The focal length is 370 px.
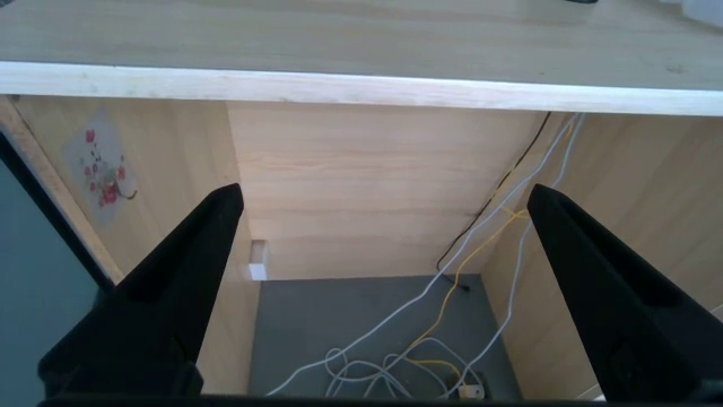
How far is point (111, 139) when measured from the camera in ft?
1.059

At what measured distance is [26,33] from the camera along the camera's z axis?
9.17 inches

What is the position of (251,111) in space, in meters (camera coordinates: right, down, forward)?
(-0.203, -0.200, 0.729)

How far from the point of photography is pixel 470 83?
9.26 inches

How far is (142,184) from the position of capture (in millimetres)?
380

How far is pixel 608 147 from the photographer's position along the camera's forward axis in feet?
2.346

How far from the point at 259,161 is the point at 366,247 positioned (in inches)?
16.55

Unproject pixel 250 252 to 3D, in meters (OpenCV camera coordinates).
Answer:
(-0.276, 0.101, 0.985)

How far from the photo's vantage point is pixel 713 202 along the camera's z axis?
550 mm

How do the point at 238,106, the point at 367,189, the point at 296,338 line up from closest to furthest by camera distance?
the point at 238,106 < the point at 367,189 < the point at 296,338

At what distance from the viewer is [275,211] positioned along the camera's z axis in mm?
939

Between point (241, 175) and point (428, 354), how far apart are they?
713mm

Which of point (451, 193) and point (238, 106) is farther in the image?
point (451, 193)

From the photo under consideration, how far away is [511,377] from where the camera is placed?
3.486 feet

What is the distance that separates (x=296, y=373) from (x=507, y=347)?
2.009ft

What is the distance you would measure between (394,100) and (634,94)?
0.164 m

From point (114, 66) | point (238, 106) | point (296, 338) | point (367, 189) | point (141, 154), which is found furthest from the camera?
point (296, 338)

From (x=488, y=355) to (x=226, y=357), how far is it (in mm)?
737

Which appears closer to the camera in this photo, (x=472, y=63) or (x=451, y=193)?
(x=472, y=63)

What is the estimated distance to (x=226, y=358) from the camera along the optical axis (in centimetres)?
76.2

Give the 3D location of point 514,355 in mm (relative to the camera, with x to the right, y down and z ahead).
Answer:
(455, 403, 1067)

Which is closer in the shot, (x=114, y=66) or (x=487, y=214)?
(x=114, y=66)

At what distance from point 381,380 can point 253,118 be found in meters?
0.752
